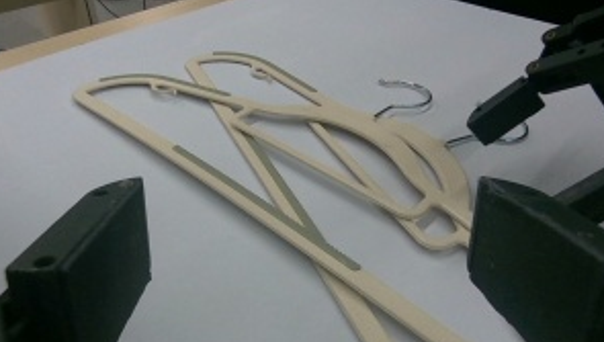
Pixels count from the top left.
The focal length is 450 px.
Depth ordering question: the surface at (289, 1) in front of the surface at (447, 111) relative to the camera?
No

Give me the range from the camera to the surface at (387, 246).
Depth: 24.9cm.

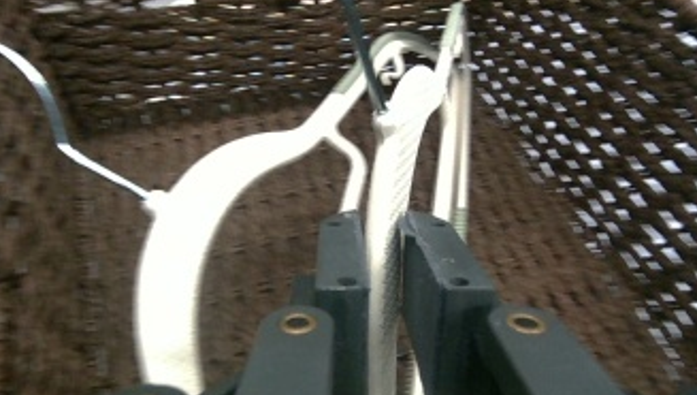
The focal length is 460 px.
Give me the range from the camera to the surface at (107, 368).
Depth: 18.5cm.

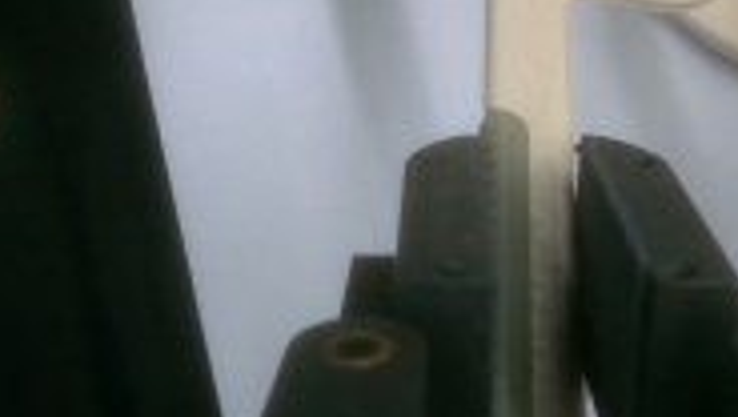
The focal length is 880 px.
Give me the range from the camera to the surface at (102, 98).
Depth: 19.6cm.

